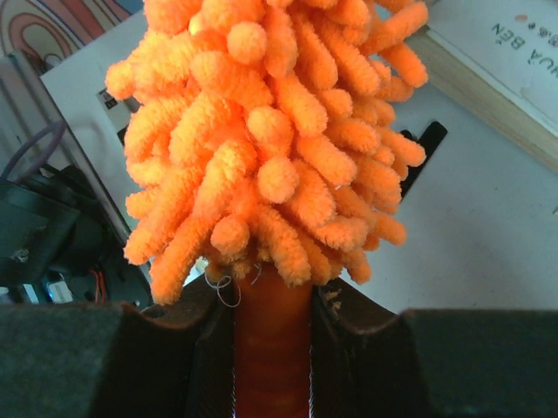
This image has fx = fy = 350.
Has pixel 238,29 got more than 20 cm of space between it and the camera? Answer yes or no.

no

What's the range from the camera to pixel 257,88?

7.9 cm

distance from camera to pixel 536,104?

23.1 cm

